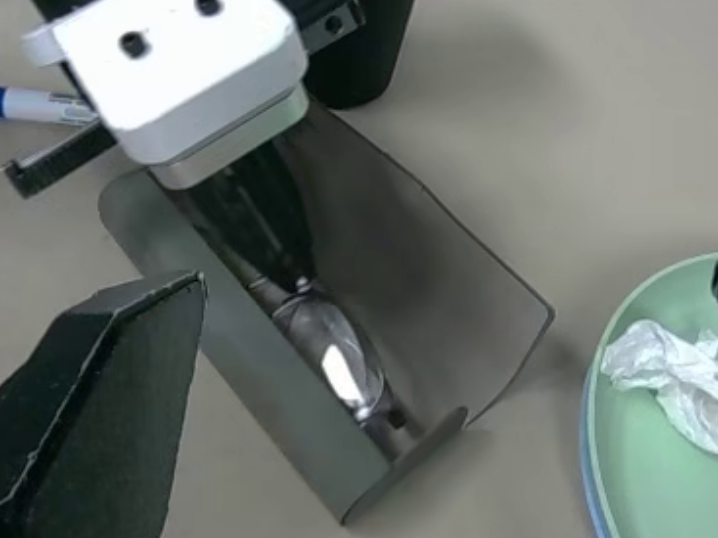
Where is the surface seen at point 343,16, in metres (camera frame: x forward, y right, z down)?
(0.199, -0.004, -0.066)

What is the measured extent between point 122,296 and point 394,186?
8.60 inches

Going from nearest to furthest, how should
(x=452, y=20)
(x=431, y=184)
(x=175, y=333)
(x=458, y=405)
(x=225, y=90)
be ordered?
(x=175, y=333)
(x=225, y=90)
(x=458, y=405)
(x=431, y=184)
(x=452, y=20)

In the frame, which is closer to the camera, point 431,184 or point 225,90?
point 225,90

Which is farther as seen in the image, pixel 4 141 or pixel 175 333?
pixel 4 141

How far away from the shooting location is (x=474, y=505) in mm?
262

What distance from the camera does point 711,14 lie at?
0.462 metres

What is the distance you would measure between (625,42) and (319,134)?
21.8 centimetres

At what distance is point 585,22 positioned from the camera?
433mm

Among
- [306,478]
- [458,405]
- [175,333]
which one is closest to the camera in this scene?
[175,333]

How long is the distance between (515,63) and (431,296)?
0.552 feet

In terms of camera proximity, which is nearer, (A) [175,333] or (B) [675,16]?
(A) [175,333]

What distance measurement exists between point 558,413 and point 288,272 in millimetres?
112

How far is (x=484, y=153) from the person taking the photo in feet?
1.178

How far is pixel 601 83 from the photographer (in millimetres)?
404

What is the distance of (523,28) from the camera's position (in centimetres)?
42.0

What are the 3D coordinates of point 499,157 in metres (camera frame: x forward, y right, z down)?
(0.359, 0.066, -0.052)

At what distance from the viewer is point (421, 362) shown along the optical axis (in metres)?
0.287

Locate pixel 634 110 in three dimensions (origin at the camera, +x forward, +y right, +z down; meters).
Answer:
(0.395, 0.144, -0.083)

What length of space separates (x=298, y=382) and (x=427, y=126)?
162mm

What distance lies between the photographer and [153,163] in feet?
0.549

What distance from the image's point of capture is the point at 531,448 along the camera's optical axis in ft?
0.914

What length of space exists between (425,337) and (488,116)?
13.5 centimetres
